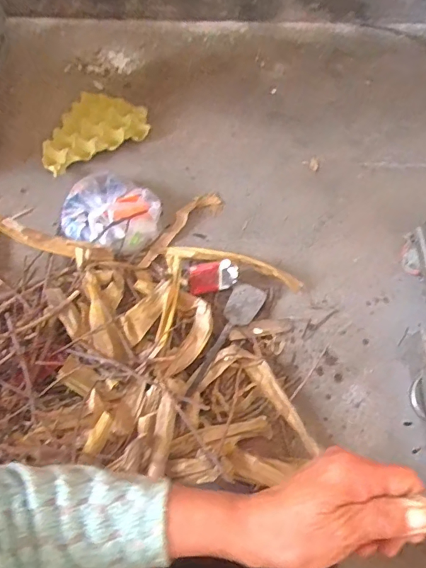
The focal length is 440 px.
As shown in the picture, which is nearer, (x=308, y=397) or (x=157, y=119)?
(x=308, y=397)

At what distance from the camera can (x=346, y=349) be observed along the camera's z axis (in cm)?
84.7

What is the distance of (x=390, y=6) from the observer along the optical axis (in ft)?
3.880

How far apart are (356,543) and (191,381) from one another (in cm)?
50.6

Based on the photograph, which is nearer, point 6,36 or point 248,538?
point 248,538

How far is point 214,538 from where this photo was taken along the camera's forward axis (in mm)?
277

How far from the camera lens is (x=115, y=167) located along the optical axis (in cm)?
93.3

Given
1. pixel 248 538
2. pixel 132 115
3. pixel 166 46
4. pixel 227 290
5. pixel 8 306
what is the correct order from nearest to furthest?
pixel 248 538, pixel 8 306, pixel 227 290, pixel 132 115, pixel 166 46

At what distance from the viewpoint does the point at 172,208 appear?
37.27 inches

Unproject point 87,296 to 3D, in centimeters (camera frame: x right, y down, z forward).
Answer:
(-22.5, 2.3, 78.4)

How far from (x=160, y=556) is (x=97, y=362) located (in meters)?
0.469

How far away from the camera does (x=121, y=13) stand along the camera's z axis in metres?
1.087

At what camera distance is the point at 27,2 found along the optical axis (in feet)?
3.302

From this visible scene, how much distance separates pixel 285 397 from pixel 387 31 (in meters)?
1.036

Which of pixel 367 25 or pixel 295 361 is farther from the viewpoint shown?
pixel 367 25

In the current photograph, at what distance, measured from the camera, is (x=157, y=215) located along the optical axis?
900 mm

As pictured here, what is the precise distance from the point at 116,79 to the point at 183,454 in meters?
0.857

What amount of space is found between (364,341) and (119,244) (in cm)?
51.6

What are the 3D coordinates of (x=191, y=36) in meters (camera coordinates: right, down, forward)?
(-0.054, -0.635, 1.123)

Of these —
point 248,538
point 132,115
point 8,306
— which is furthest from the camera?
point 132,115

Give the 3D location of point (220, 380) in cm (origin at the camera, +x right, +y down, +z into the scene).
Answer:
(1.3, 17.0, 77.3)

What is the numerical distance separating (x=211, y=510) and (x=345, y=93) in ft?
3.479

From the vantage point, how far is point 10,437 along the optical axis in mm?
700
